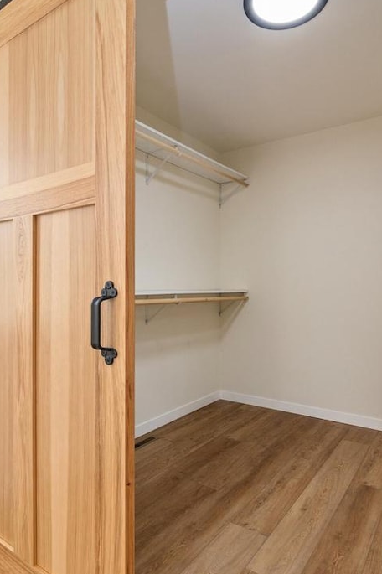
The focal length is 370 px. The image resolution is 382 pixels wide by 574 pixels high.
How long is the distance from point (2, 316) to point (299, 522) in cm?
172

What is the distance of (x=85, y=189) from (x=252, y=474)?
204cm

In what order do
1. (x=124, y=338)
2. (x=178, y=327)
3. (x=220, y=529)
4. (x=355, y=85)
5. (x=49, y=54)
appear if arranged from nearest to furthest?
(x=124, y=338)
(x=49, y=54)
(x=220, y=529)
(x=355, y=85)
(x=178, y=327)

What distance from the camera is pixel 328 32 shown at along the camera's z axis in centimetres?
213

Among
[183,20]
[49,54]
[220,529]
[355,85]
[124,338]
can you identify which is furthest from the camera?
[355,85]

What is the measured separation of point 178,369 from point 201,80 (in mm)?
2286

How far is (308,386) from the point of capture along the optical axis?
338 cm

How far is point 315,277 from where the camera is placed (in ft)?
11.2

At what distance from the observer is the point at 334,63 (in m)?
2.42

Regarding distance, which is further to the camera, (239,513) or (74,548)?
(239,513)

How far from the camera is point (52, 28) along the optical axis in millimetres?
1243

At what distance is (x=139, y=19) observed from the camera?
6.92 feet

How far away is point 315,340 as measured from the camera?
11.1ft

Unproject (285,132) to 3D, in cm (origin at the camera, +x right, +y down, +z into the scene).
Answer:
(87, -140, 349)

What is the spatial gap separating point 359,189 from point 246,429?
2274 millimetres

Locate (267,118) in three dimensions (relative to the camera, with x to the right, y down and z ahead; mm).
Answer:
(651, -1400, 3221)

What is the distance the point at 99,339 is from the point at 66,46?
35.3 inches

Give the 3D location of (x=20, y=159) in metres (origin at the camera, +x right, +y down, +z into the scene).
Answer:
(-0.58, -0.42, 1.32)

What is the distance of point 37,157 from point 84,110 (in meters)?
0.25

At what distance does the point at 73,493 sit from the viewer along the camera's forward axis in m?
1.09

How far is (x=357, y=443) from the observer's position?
2725 mm

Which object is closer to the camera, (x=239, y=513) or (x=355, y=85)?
(x=239, y=513)

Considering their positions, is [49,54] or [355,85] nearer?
[49,54]
